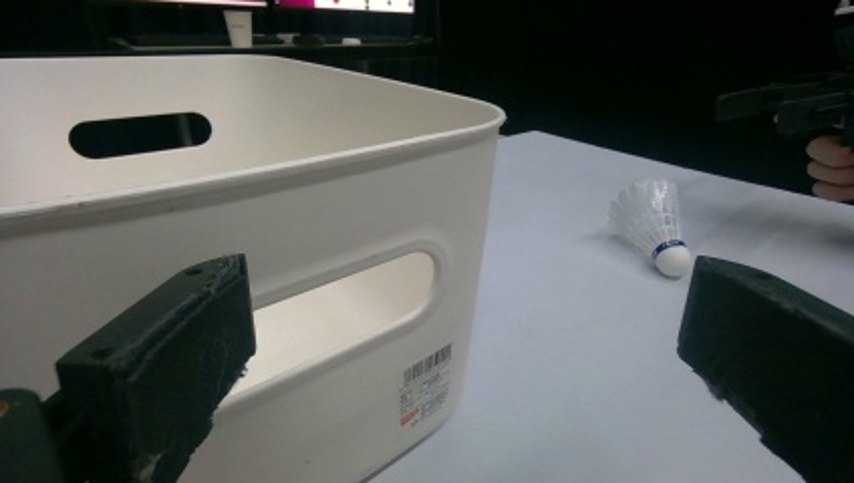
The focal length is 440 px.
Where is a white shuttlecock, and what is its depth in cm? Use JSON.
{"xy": [645, 206], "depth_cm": 36.4}
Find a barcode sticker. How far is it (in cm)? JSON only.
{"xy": [425, 387], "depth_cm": 17.8}
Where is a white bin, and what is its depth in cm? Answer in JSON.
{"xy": [333, 184], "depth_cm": 10.7}
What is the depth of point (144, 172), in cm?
30.0
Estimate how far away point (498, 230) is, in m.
0.421
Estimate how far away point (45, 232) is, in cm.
7.6
